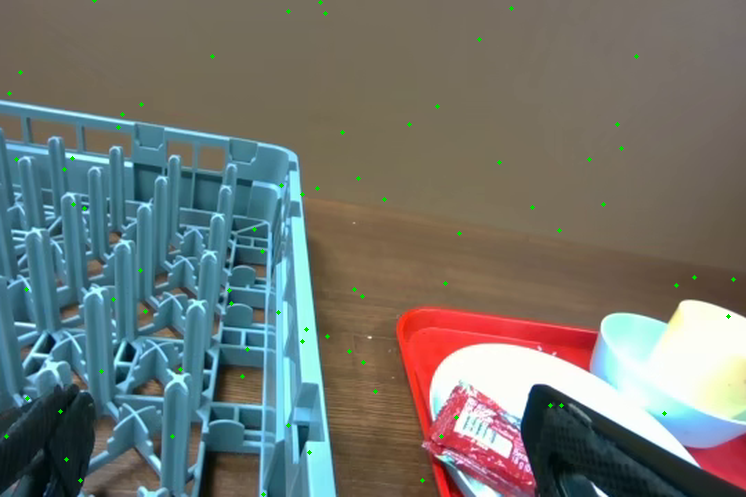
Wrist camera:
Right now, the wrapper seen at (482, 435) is 8.5 in from the gripper tips.
